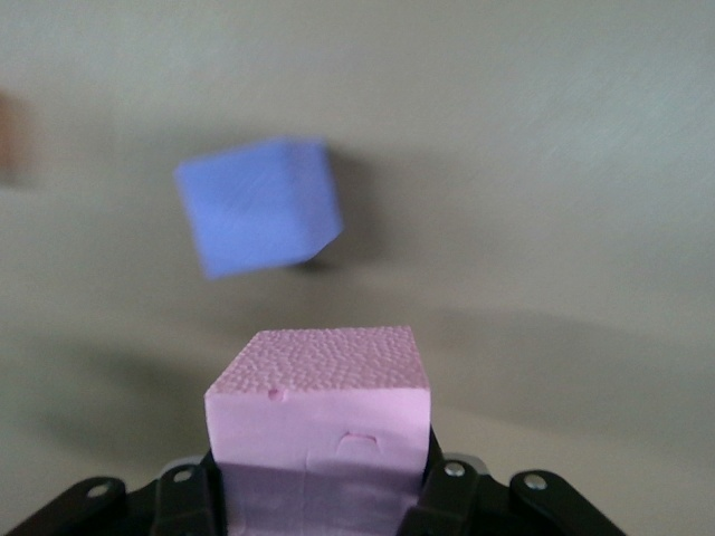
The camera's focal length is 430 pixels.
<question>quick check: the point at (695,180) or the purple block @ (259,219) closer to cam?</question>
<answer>It looks like the purple block @ (259,219) is nearer.</answer>
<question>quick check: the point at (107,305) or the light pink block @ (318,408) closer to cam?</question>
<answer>It looks like the light pink block @ (318,408) is nearer.</answer>
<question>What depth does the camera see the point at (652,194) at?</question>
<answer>Approximately 22.3 cm.</answer>
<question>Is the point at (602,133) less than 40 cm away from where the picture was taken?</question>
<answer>yes</answer>
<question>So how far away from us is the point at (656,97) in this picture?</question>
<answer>21.1 cm or so.</answer>
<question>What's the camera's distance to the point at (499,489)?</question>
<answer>11.2 cm.</answer>
